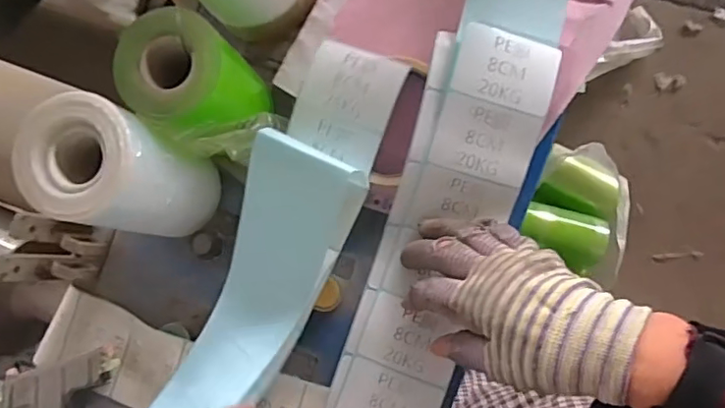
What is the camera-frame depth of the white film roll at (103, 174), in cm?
37.1
